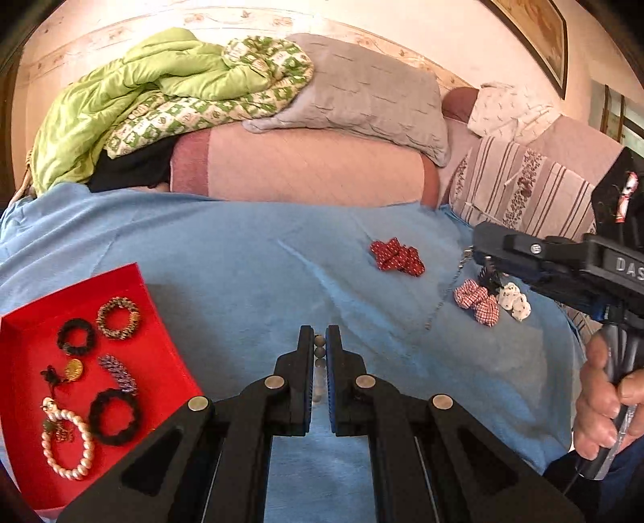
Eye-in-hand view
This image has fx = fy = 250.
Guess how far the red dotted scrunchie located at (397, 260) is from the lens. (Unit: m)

Roughly 0.390 meters

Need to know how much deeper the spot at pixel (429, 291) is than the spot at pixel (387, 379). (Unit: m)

Roughly 0.146 meters

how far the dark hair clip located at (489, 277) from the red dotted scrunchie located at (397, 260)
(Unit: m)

Roughly 0.228 meters

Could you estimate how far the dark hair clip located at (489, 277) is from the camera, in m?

Roughly 0.424 meters

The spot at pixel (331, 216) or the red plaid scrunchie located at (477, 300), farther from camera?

The spot at pixel (331, 216)

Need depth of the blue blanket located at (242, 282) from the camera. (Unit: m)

Roughly 0.317 meters

